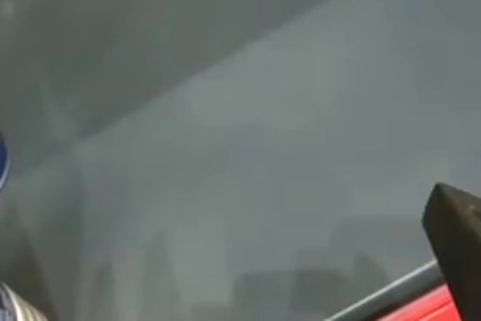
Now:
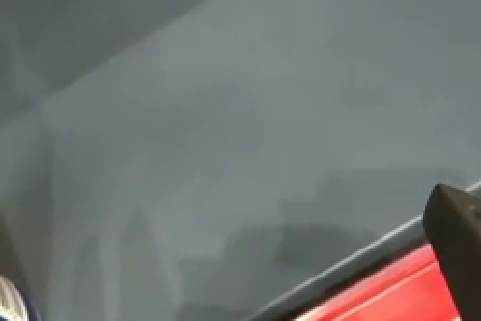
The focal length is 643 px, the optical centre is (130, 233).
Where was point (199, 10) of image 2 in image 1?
[224, 66]
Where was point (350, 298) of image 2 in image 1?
out of view
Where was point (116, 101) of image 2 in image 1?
[144, 148]
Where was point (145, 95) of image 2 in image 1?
[172, 144]
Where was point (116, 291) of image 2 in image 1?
out of view
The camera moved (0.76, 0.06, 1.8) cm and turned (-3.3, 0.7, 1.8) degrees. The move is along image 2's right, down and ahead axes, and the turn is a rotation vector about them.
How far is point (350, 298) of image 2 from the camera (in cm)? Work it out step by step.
Same point in image 1: out of view, so can't triangulate
Estimated depth ≈ 21.9 cm
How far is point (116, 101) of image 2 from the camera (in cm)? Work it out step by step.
Same point in image 1: (144, 148)
Lens distortion: small
With the camera's turn undone = (144, 148) rotated by (3.3, -0.7, -1.8) degrees = (133, 110)
Shift in x = 133 − 116 = 17 px
Pixels from centre = 133 − 130 = 3 px
Depth = (focal length × move right − pixels from centre × move ahead) / shift = (643 × 0.76 − 3 × 1.8) / 17 = (488.68 − 5.4) / 17 = 483.28 / 17 = 28.4 cm
